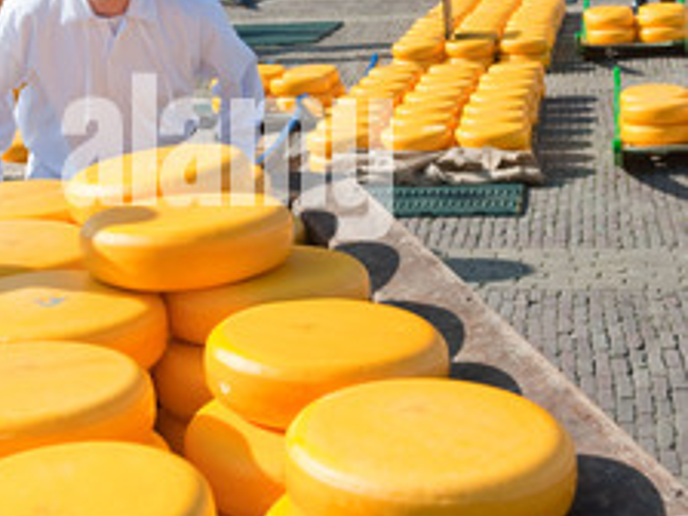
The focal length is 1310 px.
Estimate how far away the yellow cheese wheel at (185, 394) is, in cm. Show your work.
Edges: (171, 342), (181, 444)
Actual size ~ 26.2 cm
Apparent size = sqrt((181 - 171)**2 + (444 - 342)**2) = 102 px
Depth = focal length * actual size / apparent size = 1310 * 26.2 / 102 = 336.5 cm
